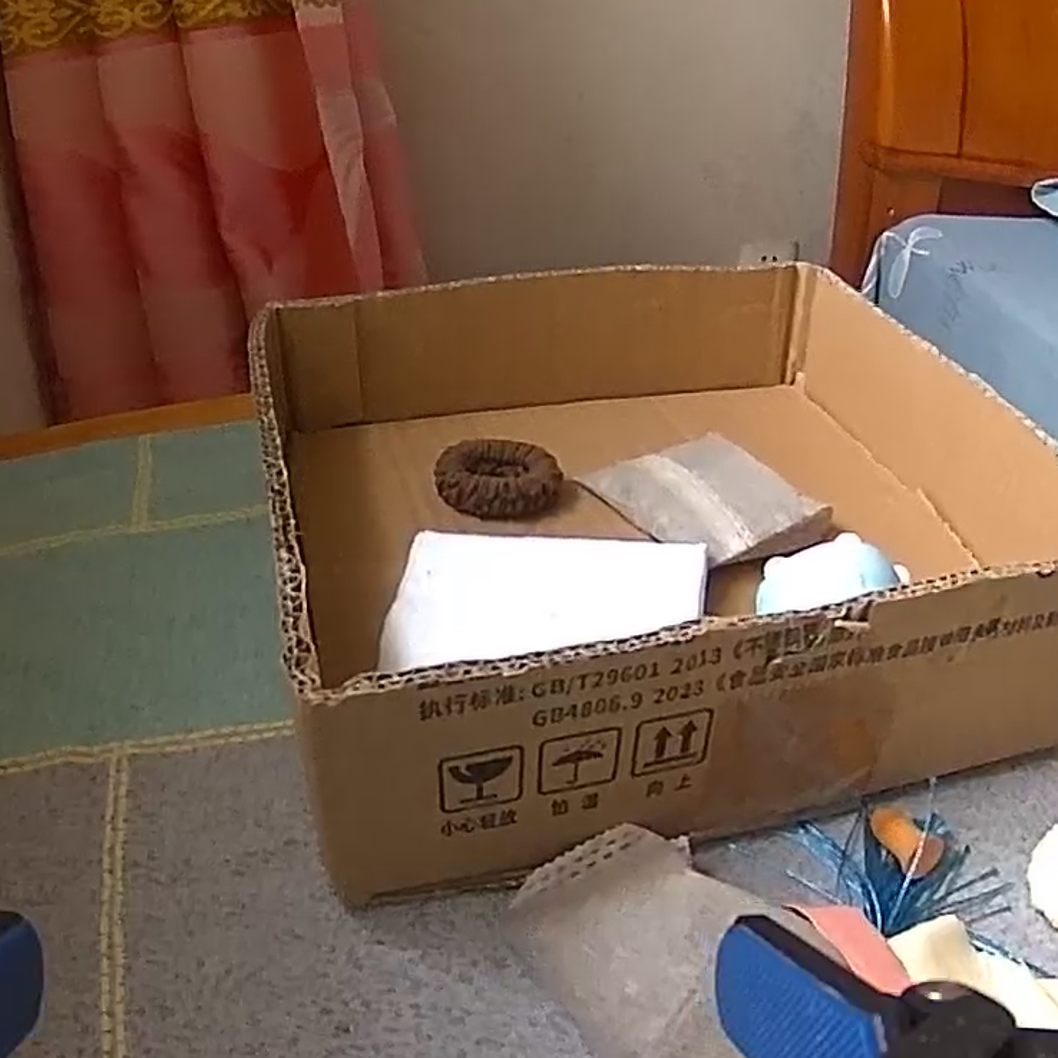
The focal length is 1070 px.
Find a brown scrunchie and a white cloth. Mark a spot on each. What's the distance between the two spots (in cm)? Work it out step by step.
Brown scrunchie: at (482, 475), depth ~ 37.8 cm
White cloth: at (475, 598), depth ~ 32.7 cm
Offset across the image ~ 4.9 cm
Depth offset = 37.8 - 32.7 = 5.1 cm
Total distance = sqrt(offset across the image**2 + depth offset**2) = sqrt(4.9**2 + 5.1**2) = 7.1 cm
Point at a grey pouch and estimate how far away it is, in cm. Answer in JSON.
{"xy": [714, 495], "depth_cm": 34.8}
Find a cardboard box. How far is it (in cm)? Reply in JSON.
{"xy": [730, 721], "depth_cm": 24.9}
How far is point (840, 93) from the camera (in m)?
1.141
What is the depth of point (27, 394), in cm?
76.7
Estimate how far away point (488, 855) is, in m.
0.266
